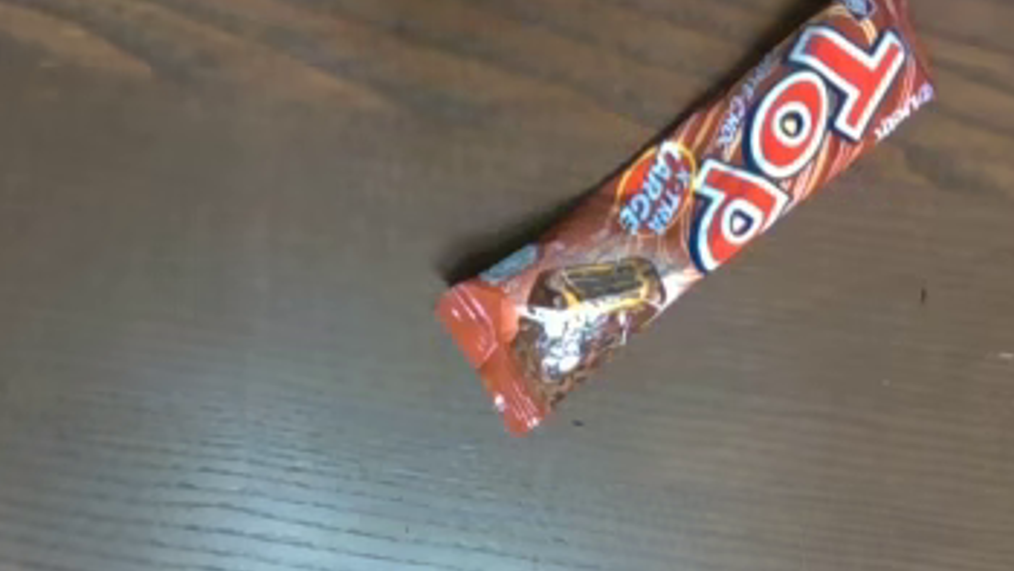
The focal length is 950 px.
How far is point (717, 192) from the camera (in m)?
0.283
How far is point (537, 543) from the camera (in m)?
0.317
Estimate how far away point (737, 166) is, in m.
0.282
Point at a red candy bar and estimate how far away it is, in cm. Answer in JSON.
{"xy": [569, 297], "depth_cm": 28.2}
